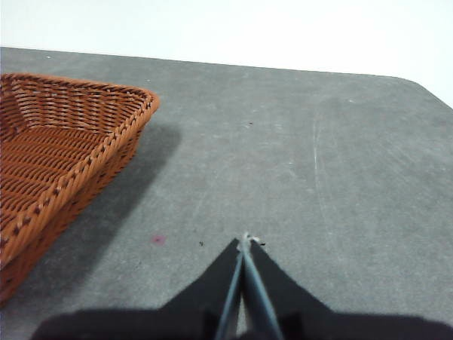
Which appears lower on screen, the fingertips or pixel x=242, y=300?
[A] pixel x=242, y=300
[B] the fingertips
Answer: A
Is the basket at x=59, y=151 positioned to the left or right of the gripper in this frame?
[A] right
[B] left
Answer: B
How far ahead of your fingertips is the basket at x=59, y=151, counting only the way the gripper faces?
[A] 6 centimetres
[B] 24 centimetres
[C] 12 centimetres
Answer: B
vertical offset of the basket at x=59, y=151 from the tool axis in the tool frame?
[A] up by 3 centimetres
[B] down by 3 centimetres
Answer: B
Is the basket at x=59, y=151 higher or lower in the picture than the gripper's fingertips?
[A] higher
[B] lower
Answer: A
